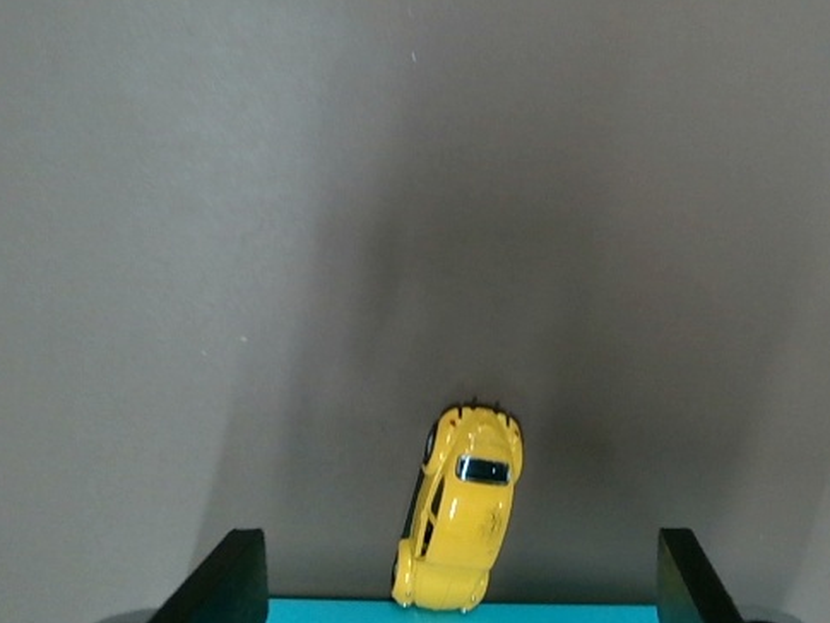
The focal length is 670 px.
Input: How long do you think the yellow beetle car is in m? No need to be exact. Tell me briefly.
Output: 0.10 metres, roughly.
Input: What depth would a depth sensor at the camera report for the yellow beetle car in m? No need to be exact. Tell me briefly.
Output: 0.30 metres from the camera.
